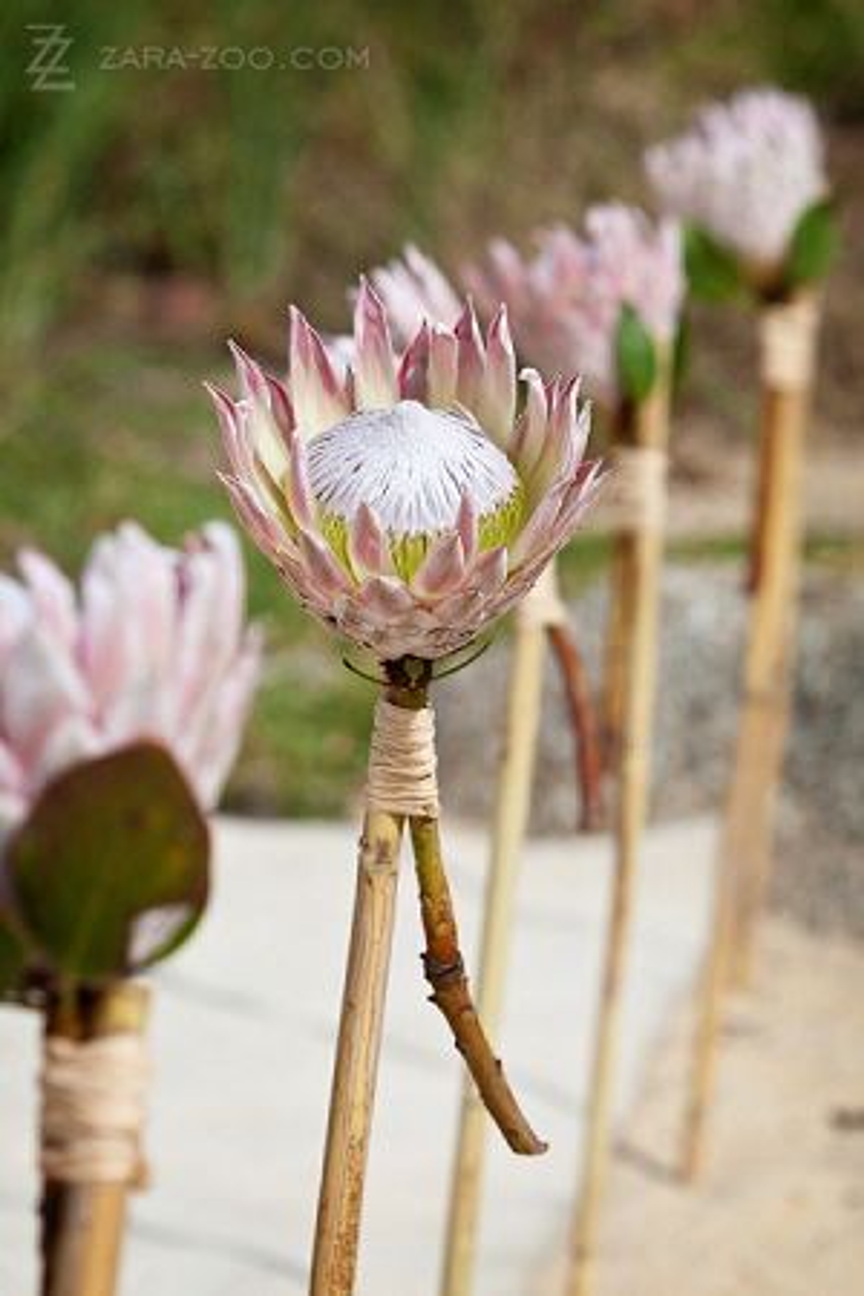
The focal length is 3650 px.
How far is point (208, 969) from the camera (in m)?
3.711
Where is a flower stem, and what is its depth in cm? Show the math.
Location: (459, 992)
Endpoints: (413, 819), (514, 1150)
Span in the image = sqrt((514 - 413)**2 + (1150 - 819)**2) = 346 px
Actual span ~ 15.0 cm
Depth = focal length * actual span / span in the image = 3650 * 15.0 / 346 = 158.2 cm
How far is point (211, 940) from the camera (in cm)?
380.8
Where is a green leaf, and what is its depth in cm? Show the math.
Location: (110, 865)
Endpoints: (73, 980), (154, 744)
Span in the image = sqrt((154 - 73)**2 + (980 - 744)**2) = 250 px
Actual span ~ 11.3 cm
Depth = focal length * actual span / span in the image = 3650 * 11.3 / 250 = 165.0 cm
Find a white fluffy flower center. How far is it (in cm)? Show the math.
Location: (407, 468)
Endpoints: (309, 462), (516, 476)
Span in the image = sqrt((516 - 309)**2 + (476 - 462)**2) = 207 px
Actual span ~ 8.7 cm
Depth = focal length * actual span / span in the image = 3650 * 8.7 / 207 = 153.4 cm
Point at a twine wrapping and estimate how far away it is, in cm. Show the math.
Location: (93, 1110)
Endpoints: (87, 1182), (102, 1038)
Span in the image = sqrt((102 - 87)**2 + (1182 - 1038)**2) = 145 px
Actual span ~ 6.7 cm
Depth = focal length * actual span / span in the image = 3650 * 6.7 / 145 = 168.7 cm
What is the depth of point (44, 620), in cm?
171.1
